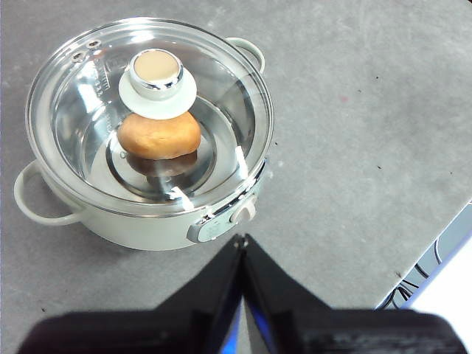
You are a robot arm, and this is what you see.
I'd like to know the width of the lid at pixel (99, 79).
approximately 24.3 cm
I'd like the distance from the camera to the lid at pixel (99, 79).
approximately 38.5 cm
